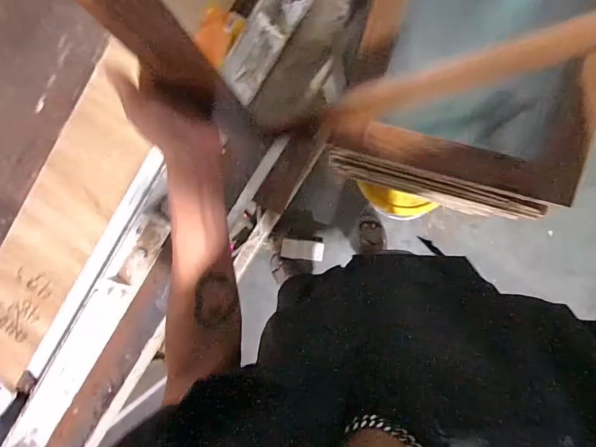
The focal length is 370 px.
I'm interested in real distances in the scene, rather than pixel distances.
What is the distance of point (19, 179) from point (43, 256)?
184 millimetres

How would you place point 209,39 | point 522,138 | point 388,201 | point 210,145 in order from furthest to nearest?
point 388,201 > point 209,39 > point 522,138 > point 210,145

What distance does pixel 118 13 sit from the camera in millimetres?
293

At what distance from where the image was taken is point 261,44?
708 mm

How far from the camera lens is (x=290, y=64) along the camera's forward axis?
71.5 cm

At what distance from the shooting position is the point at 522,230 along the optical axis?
1.332 m

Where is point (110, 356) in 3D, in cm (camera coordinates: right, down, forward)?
(-37.8, 27.2, 76.3)

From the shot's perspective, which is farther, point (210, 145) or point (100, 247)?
point (100, 247)

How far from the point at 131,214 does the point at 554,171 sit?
0.718m

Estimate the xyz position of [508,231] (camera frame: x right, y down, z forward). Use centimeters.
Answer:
(78.1, 2.9, 135.5)

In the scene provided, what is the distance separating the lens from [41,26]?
0.782m

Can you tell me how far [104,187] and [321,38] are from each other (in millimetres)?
505

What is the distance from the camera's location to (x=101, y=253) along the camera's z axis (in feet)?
2.477

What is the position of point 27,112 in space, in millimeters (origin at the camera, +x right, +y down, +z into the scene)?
(-555, -226, 796)

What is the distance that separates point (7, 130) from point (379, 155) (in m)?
0.776

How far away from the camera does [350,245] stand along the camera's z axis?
1.415m

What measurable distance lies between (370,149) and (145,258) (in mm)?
487

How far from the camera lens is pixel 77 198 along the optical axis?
0.760 m

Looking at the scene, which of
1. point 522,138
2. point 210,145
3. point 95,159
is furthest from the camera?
point 95,159

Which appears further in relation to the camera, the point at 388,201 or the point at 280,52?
the point at 388,201

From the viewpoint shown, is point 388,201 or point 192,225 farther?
point 388,201

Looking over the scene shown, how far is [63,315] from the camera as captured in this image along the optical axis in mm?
769

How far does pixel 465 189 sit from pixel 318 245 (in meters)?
0.820
